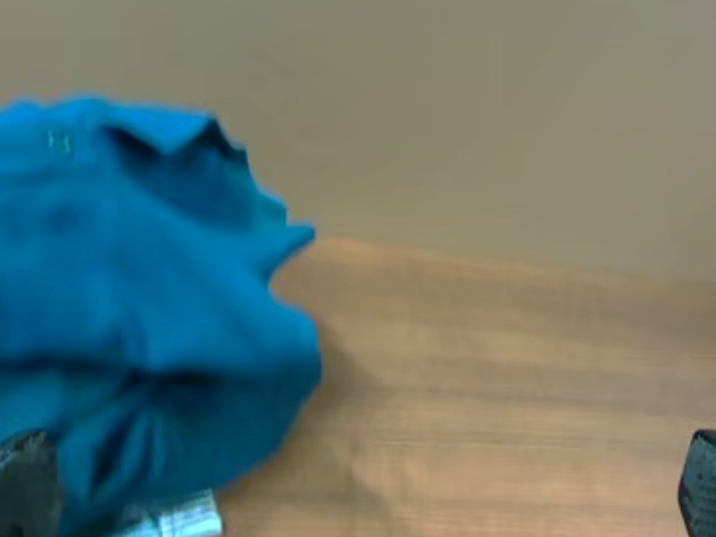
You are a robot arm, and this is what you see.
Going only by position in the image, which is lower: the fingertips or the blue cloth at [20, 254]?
The fingertips are lower in the image.

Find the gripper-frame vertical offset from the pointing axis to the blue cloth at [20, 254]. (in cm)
Move the gripper 6.4 centimetres down.

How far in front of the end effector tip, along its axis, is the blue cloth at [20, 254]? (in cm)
Approximately 18.7 centimetres.

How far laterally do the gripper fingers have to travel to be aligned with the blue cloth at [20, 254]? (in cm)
16.2 centimetres to the left, approximately.

